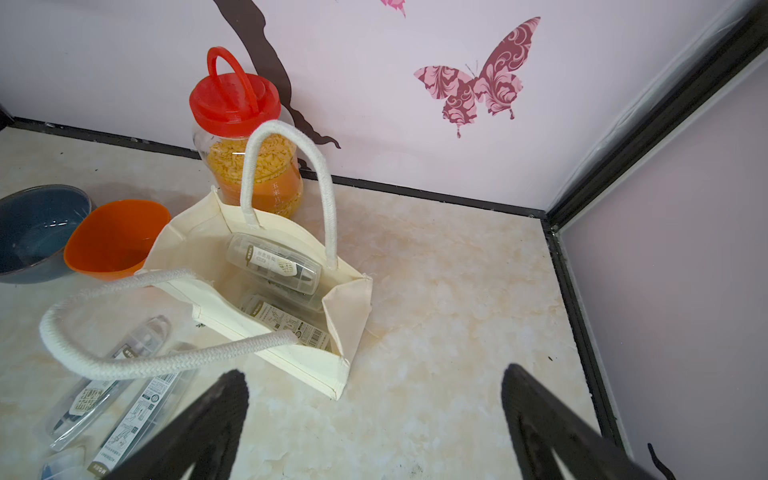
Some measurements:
<question>Estimate the distance from the fingertips to the canvas bag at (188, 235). Answer in centimeters. Digits only.</question>
<answer>31.7</answer>
<question>Estimate the distance from the fingertips to the red-lidded jar. Answer in centimeters. Digits only.</question>
<answer>36.3</answer>
<question>Estimate the distance from the fingertips to the handle at (270, 127). Answer in centimeters. Digits only.</question>
<answer>20.9</answer>
